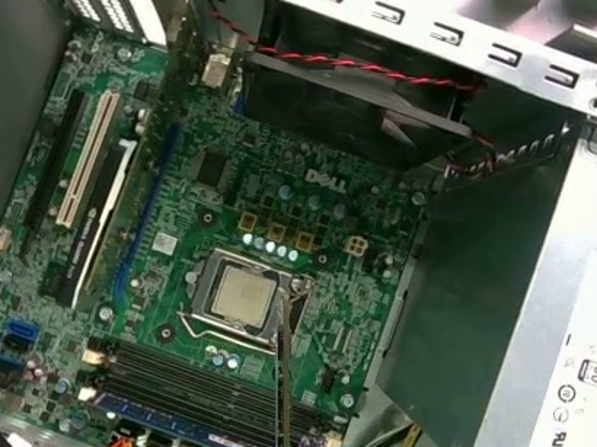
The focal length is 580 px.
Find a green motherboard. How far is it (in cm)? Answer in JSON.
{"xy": [232, 213], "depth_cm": 35.6}
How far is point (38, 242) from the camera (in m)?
0.354
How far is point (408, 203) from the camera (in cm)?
35.9
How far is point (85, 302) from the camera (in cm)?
30.0
